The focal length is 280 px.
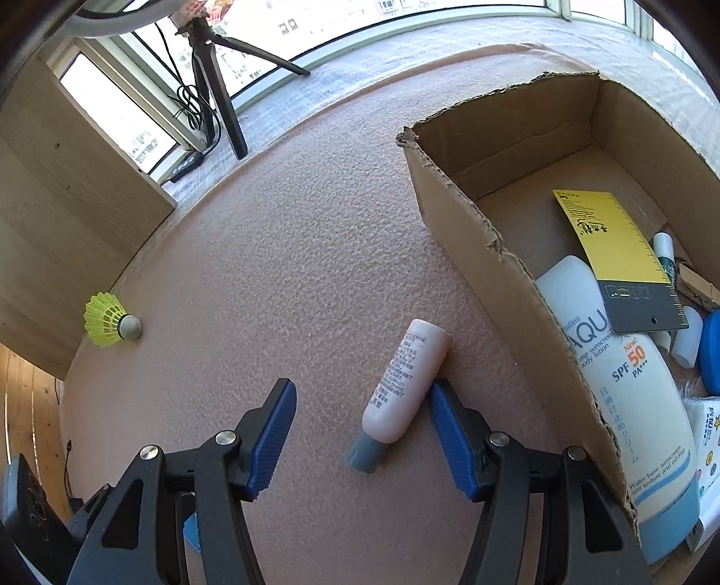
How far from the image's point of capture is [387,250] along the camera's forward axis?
0.493ft

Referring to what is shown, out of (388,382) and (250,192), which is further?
(250,192)

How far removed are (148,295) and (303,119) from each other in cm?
24.9

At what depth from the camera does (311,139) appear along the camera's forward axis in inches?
8.38

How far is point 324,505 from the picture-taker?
117 millimetres

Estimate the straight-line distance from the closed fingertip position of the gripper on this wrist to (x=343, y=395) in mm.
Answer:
12

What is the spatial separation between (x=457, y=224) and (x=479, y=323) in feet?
0.19

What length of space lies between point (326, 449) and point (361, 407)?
0.097 feet

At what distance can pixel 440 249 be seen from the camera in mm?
140

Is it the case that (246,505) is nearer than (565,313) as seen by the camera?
No

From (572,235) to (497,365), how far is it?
0.08 meters

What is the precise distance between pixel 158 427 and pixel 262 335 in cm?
14.0

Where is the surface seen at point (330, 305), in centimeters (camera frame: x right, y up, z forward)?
(-1.7, 0.3, 15.1)

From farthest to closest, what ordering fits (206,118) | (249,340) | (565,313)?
(206,118)
(249,340)
(565,313)

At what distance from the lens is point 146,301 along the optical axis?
9.11 inches

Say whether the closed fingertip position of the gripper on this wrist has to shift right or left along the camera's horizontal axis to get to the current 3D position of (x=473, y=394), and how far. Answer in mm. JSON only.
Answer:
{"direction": "right", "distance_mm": 49}

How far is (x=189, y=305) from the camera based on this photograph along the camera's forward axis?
0.20m

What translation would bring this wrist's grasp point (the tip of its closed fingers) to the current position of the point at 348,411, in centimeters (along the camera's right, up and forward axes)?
(-0.7, -1.2, 0.1)

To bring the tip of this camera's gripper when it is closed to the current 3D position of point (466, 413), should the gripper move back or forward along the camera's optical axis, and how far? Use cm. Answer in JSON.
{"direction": "back", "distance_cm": 4.0}

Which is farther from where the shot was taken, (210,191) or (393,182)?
(210,191)

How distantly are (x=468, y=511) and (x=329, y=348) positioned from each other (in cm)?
10.8

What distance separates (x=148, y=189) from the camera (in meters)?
0.24

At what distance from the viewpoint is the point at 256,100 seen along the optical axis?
308 millimetres

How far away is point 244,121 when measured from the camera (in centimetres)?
29.6

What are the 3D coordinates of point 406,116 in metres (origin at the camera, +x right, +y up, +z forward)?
(0.037, 0.161, 0.185)

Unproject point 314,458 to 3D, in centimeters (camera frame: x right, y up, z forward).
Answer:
(-2.4, -7.5, 12.7)

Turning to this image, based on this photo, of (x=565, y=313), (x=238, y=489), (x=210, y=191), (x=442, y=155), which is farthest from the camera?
(x=210, y=191)
